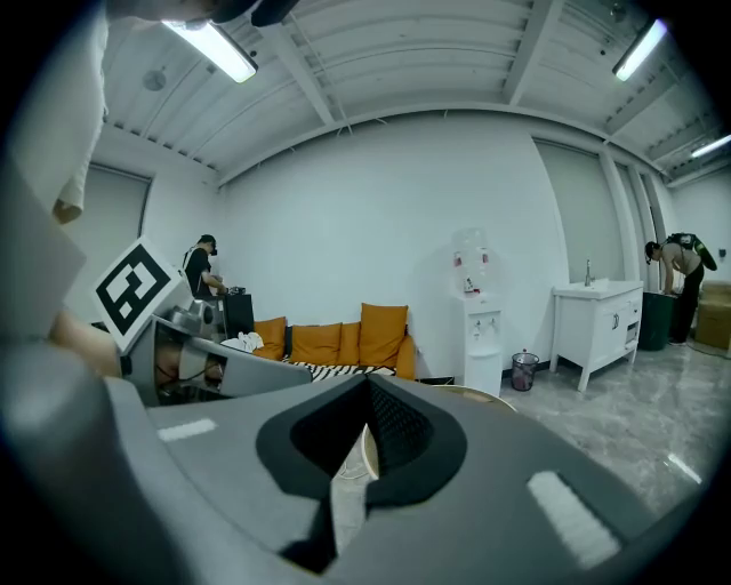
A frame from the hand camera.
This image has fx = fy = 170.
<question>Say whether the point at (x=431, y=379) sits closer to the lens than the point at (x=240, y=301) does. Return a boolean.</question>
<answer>True</answer>
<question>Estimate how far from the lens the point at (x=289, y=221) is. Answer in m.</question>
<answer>1.67 m.</answer>
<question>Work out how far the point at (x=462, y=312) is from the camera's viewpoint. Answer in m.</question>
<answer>1.09 m.</answer>
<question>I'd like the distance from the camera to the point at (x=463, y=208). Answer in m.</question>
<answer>1.27 m.</answer>
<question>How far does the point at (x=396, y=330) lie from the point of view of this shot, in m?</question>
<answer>1.28 m.</answer>
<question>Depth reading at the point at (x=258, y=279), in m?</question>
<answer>1.78 m.</answer>
